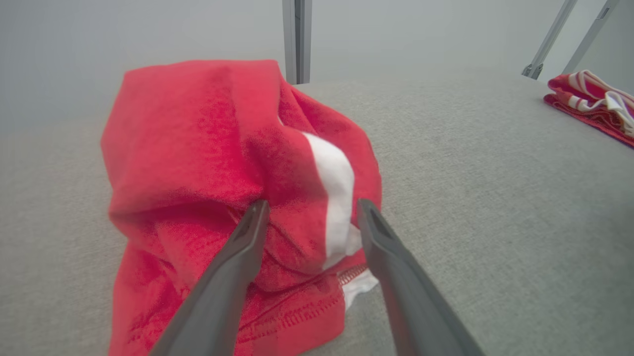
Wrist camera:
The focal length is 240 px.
Q: At what distance from the camera does the spot at pixel 216,70 appear?
A: Estimated at 4.0 in.
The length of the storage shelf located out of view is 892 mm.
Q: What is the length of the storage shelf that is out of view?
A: It is 892 mm.
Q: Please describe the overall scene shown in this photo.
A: A crumpled piece of red fabric with white trim lies on a plain grey surface, with two dark gripper fingers positioned in front of it. Another red and white piece of fabric, which appears folded, is partly visible at the right edge. Metal posts stand against a pale background.
Q: How far is the spot at pixel 114,135 from me, looking through this camera?
A: Estimated at 4.4 in.
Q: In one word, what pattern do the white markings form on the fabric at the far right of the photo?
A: Stripes
Q: Is the garment located at 217,149 located more distant from the camera compared to the spot at pixel 328,96? (Y/N)
A: N
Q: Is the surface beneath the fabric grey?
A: Yes, the surface is grey.
